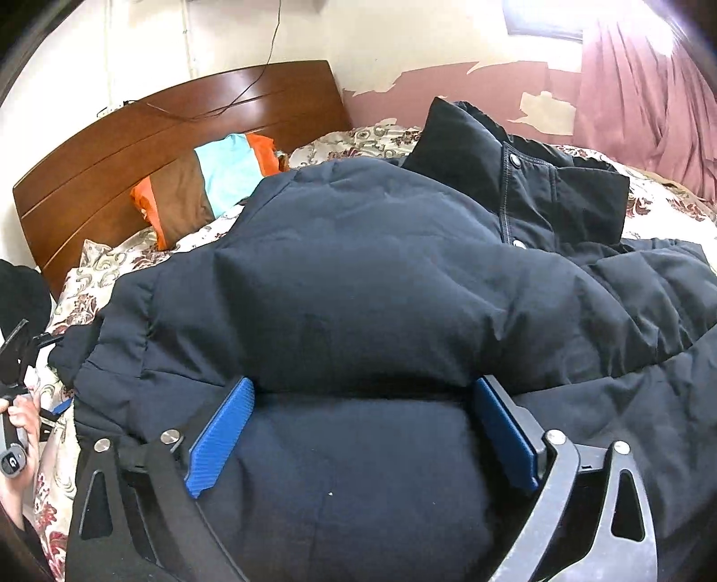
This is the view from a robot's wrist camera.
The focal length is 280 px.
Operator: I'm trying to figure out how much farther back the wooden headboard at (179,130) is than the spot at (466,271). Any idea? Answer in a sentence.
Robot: Seen from the camera, the wooden headboard at (179,130) lies further off than the spot at (466,271) by about 52.4 cm.
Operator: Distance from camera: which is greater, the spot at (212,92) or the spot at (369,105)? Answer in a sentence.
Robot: Comparing how far the spot at (212,92) and the spot at (369,105) are from the camera, the farther is the spot at (369,105).
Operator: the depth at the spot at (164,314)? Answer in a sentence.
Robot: From the lens, the spot at (164,314) is about 12.5 cm away.
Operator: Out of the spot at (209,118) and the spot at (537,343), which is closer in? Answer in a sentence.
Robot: In the depth comparison of the spot at (209,118) and the spot at (537,343), the closer one is the spot at (537,343).
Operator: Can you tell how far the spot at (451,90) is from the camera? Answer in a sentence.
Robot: The scene depth at the spot at (451,90) is 80.9 cm.
